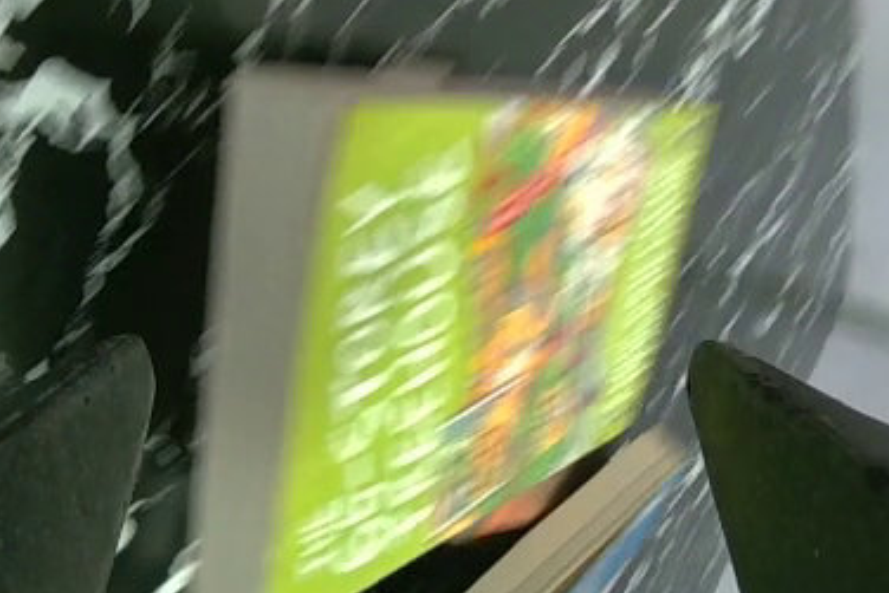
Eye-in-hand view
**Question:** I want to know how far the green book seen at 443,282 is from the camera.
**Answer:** approximately 22.6 centimeters

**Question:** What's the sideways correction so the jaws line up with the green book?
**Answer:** right by 0.3 centimeters

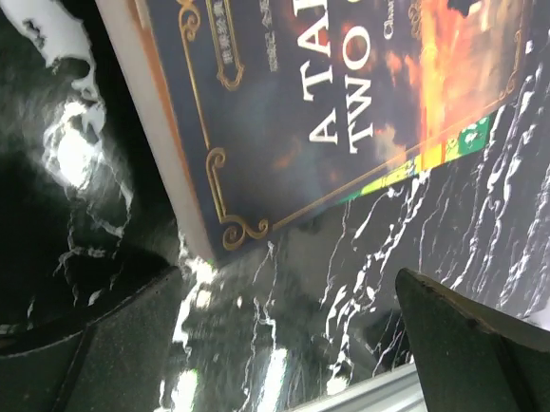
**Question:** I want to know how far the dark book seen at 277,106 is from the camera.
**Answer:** approximately 10.8 centimeters

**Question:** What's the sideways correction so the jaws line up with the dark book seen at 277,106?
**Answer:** left by 0.4 centimeters

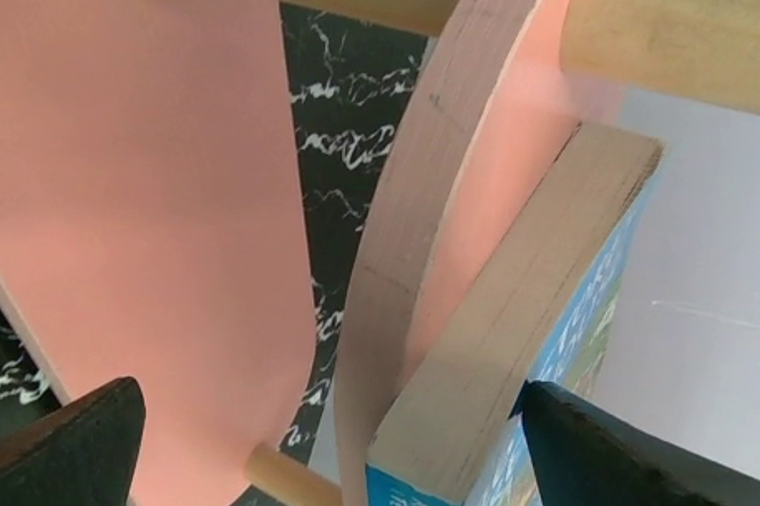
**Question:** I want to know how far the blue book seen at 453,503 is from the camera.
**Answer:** approximately 12.2 centimeters

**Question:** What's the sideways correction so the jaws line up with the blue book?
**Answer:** right by 2.3 centimeters

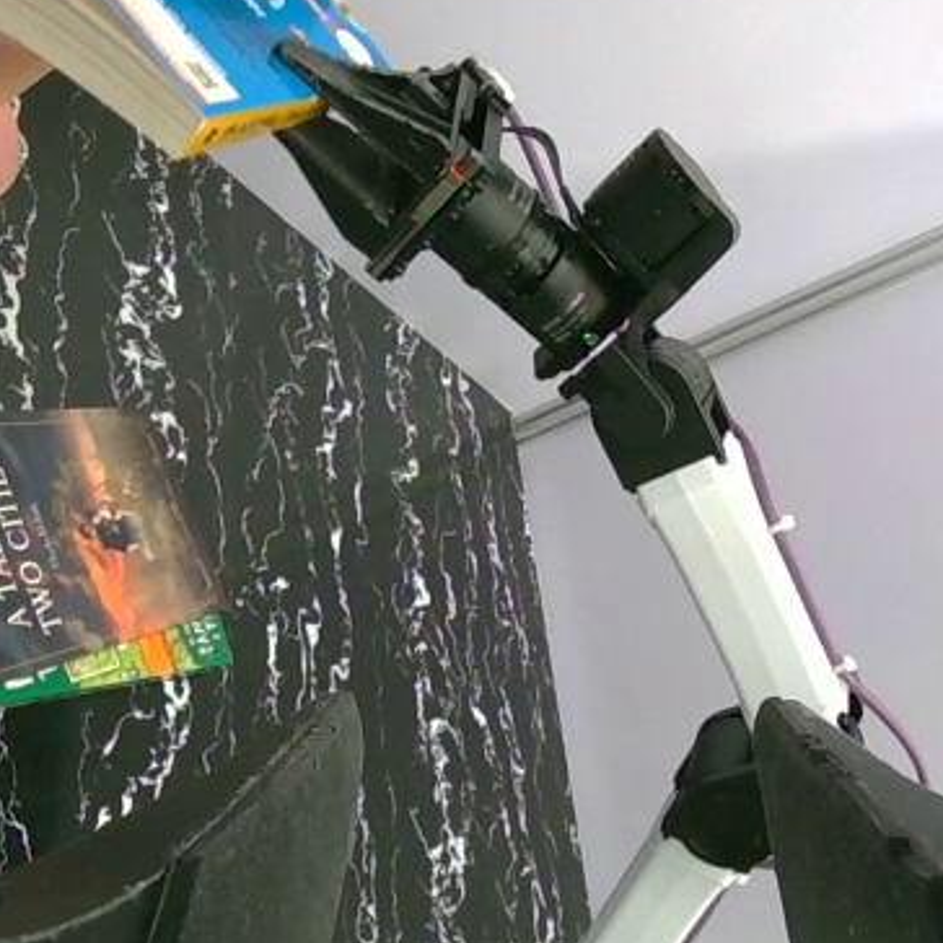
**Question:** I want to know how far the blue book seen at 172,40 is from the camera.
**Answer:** approximately 34.6 centimeters

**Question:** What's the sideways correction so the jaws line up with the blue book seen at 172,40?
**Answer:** left by 14.2 centimeters

